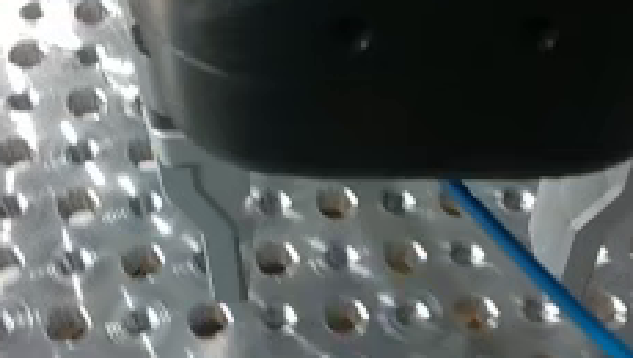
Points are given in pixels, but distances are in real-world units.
Input: how far apart the point at x=411, y=282 and the point at x=12, y=210
Output: 8.8 cm
Input: Where along the depth axis is the point at x=334, y=345, counting from the camera?
Output: 17.1 cm
Input: Judge whether the point at x=425, y=293 lies more than 10 cm away from the camera. (yes/no)
Output: yes
Input: Let me check the distance from the point at x=452, y=240 to the point at x=92, y=194.
Output: 8.1 cm
Input: What's the depth of the point at x=620, y=254 in this frame?
Output: 18.7 cm
